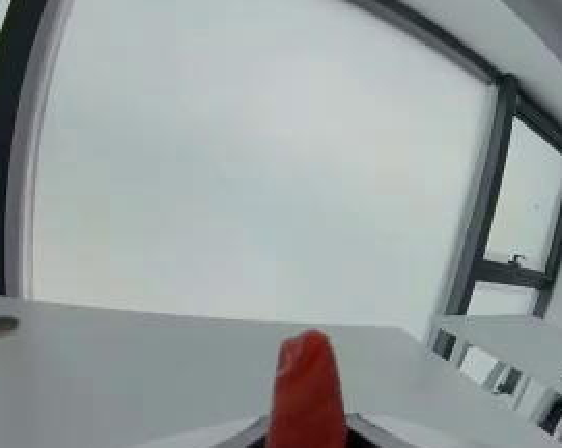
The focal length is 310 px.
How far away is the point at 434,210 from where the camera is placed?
3.878ft

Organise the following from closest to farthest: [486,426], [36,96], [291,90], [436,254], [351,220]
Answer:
1. [486,426]
2. [36,96]
3. [291,90]
4. [351,220]
5. [436,254]

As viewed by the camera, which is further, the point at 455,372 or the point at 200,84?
the point at 200,84

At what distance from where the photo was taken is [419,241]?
46.51 inches

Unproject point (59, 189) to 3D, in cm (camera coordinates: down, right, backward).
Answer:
(-10.4, -59.5, -76.5)

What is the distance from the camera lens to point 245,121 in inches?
35.39

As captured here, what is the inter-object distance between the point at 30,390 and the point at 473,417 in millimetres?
597

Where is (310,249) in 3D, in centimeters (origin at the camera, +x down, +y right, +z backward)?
(8.5, 9.5, -102.6)

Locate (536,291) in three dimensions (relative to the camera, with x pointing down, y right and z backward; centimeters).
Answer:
(37.3, 154.0, -151.6)

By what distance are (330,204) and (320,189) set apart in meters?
0.062

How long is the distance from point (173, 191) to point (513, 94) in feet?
4.570

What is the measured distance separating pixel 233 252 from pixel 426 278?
0.824 metres

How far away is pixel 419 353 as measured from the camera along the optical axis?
1.860ft

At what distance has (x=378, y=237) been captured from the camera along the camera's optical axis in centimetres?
111.0

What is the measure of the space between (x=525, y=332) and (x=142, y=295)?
1.265 m

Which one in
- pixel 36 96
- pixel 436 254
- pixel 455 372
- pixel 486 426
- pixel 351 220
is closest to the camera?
pixel 486 426

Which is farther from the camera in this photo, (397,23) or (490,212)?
(490,212)

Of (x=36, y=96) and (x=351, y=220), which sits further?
(x=351, y=220)

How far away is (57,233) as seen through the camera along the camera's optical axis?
775 mm

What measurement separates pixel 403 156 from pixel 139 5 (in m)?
0.960

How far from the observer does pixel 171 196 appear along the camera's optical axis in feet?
2.836

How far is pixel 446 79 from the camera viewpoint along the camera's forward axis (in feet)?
3.632

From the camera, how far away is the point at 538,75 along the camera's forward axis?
1.004m
